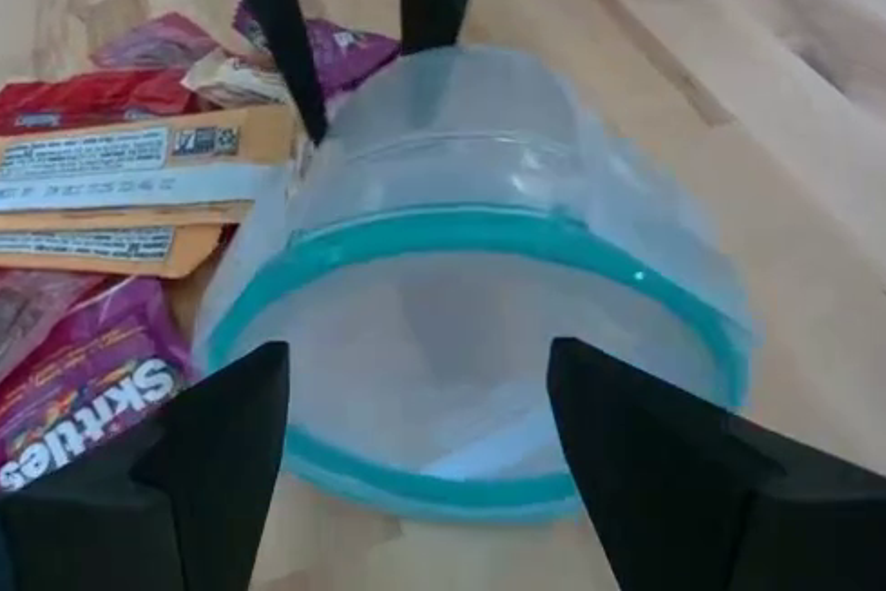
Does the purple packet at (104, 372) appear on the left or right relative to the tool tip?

Left, judging by the image.

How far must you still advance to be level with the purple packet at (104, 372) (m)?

I'd say 0.070 m.

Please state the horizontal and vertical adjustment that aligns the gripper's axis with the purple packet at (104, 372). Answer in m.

You'd move 0.095 m left and 0.043 m down.

